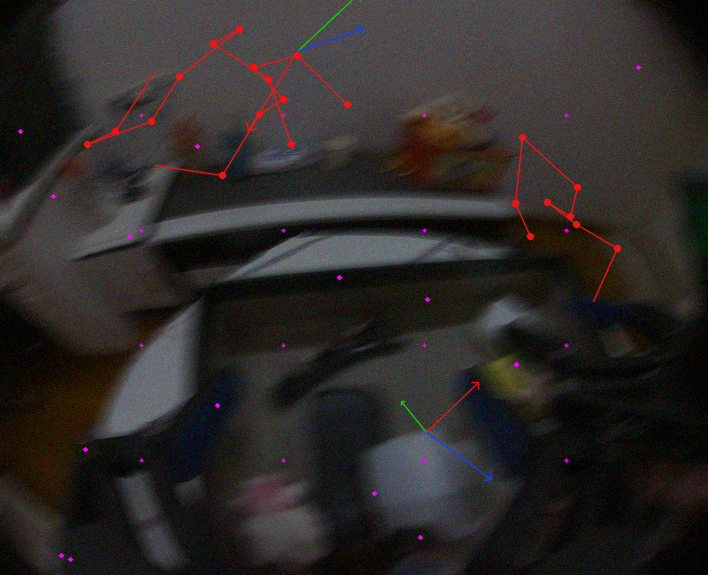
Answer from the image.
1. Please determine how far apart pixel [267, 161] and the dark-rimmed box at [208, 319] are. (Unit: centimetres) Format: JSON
{"estimate_cm": 80.0}
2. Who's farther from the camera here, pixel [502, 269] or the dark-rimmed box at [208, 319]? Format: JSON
{"estimate": "pixel [502, 269]"}
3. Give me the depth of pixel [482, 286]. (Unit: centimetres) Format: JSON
{"estimate_cm": 18.7}
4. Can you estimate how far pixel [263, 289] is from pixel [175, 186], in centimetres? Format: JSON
{"estimate_cm": 87.3}
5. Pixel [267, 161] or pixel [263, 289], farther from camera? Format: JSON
{"estimate": "pixel [267, 161]"}
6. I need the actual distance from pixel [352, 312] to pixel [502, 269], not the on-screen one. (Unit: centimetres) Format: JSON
{"estimate_cm": 11.4}
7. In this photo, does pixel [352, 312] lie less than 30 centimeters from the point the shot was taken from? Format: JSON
{"estimate": true}
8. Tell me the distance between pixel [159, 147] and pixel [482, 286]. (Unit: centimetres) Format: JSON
{"estimate_cm": 105.3}
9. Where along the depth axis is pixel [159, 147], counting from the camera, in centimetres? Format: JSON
{"estimate_cm": 70.0}
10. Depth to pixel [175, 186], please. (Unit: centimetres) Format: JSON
{"estimate_cm": 74.0}
